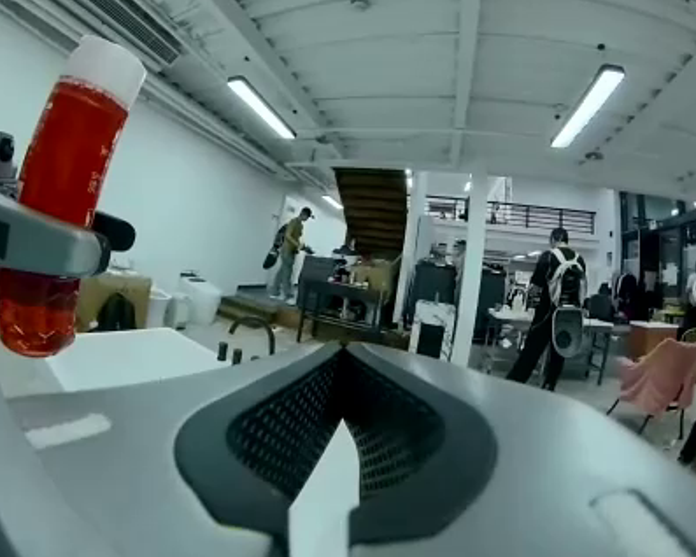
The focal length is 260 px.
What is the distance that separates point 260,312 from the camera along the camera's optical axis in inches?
153.42

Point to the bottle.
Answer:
(65, 197)

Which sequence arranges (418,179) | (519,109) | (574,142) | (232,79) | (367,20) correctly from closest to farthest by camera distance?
(367,20) → (232,79) → (519,109) → (574,142) → (418,179)

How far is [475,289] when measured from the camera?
10.632 feet

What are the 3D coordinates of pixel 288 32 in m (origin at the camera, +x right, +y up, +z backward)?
(-0.492, 1.898, -1.488)

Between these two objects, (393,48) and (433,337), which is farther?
(433,337)

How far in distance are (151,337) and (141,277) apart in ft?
3.874

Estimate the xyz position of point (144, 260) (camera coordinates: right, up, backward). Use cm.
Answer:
(-246.6, 11.8, -279.3)

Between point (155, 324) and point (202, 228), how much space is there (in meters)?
1.585

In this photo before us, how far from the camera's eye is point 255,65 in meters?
1.938

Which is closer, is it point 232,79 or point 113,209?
point 232,79

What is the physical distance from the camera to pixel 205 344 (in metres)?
2.757

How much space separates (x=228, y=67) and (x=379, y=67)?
1542mm

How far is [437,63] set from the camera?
5.391 ft

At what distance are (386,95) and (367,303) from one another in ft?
9.233

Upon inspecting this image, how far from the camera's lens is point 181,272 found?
11.016 feet

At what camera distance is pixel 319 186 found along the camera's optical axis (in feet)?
16.143

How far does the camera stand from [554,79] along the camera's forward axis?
4.716ft
